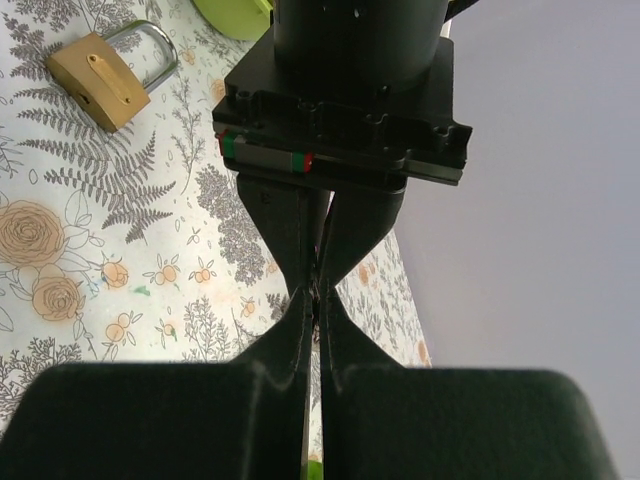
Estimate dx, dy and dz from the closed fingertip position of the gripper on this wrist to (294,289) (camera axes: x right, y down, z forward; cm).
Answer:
(-1.0, 0.0, 2.0)

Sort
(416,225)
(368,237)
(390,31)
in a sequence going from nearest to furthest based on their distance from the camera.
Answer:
(390,31), (368,237), (416,225)

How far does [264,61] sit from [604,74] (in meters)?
0.63

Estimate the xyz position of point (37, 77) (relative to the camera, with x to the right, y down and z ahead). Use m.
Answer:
(-0.181, -0.107, 0.248)

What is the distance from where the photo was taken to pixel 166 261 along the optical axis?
0.30 m

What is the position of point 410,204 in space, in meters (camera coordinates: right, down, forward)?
(0.170, -0.075, 0.741)

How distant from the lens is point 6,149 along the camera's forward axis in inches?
8.90

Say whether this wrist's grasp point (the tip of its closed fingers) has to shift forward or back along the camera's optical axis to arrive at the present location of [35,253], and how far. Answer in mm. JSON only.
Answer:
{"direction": "forward", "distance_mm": 79}

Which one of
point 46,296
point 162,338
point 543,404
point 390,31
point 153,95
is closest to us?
point 543,404

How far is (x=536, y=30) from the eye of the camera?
1.911 ft

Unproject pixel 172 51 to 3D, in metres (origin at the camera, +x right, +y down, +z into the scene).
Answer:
(-0.131, -0.171, 0.344)

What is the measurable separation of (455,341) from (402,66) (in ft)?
2.43

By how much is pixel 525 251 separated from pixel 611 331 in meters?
0.19

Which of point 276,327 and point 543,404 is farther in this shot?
point 276,327

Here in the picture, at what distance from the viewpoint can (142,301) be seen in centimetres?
28.1

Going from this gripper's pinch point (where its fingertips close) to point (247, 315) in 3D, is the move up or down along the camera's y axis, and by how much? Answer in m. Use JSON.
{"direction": "down", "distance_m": 0.048}

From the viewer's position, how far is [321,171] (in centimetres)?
12.6

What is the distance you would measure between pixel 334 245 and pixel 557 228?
62.9cm

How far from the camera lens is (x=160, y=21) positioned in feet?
1.13

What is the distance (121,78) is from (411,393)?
0.32m

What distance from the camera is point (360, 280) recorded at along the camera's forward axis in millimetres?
585

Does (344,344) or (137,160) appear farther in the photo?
(137,160)

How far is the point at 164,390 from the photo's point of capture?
33 mm

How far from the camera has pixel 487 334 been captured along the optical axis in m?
0.74

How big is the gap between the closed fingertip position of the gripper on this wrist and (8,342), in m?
0.18

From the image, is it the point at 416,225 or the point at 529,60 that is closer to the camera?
the point at 529,60

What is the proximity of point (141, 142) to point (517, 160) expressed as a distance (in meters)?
0.57
